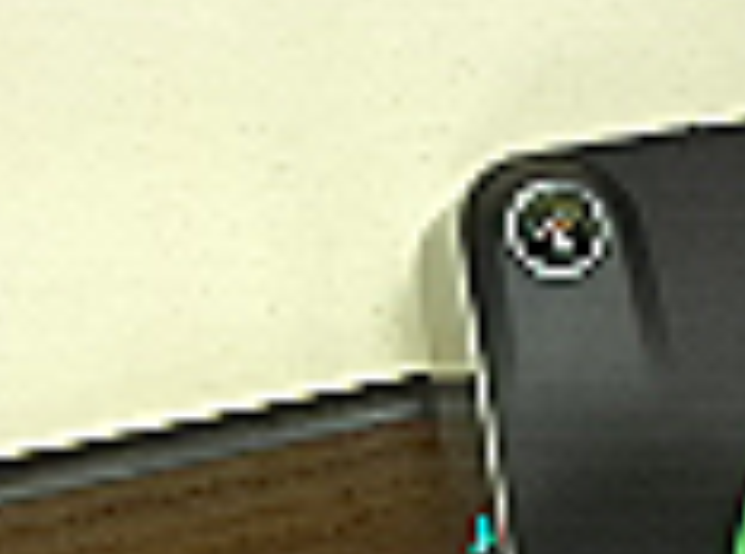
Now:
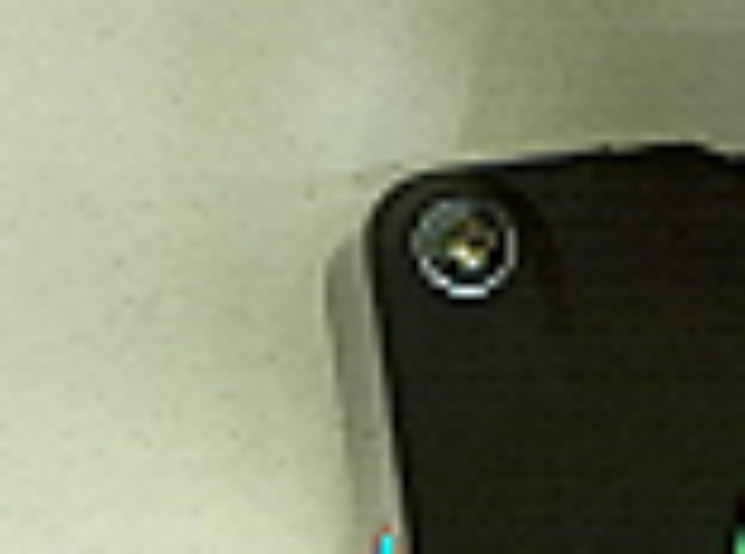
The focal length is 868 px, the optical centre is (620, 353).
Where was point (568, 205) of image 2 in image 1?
[656, 182]
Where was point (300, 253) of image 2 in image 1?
[390, 231]
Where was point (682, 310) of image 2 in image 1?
out of view
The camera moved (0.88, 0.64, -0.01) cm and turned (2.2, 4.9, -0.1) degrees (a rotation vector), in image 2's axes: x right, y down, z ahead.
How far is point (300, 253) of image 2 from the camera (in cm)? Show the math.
In image 1: (390, 231)
Lens distortion: small
Corrected for the turn = (390, 231) rotated by (-2.2, -4.9, 0.1) degrees = (310, 262)
Disparity in x = 310 - 300 = 10 px
Pixels from centre = 310 - 620 = -310 px
Depth = (focal length * move right - pixels from centre * move ahead) / disparity = (868 * 0.88 - (-310) * (-0.01)) / 10 = (763.84 - 3.1) / 10 = 760.74 / 10 = 76.1 cm
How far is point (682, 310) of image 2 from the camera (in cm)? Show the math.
In image 1: out of view, so can't triangulate
Depth by eye ~ 49.6 cm
